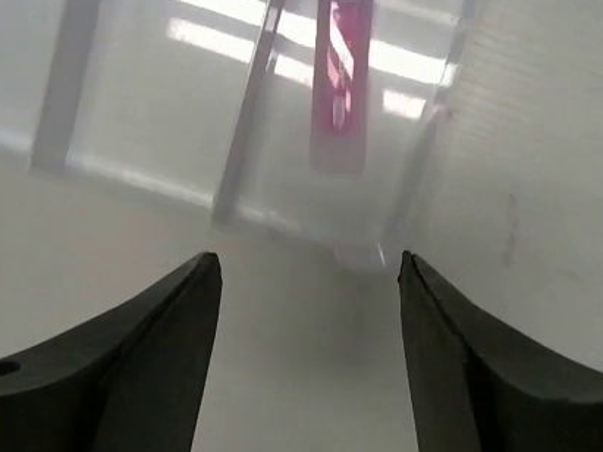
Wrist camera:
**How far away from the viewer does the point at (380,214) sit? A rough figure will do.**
About 27 centimetres.

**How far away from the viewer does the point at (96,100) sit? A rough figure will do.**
About 27 centimetres.

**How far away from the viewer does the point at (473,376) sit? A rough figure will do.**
About 8 centimetres.

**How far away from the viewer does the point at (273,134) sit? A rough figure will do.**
About 26 centimetres.

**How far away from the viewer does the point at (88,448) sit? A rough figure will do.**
About 7 centimetres.

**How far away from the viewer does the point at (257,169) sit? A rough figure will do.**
About 27 centimetres.

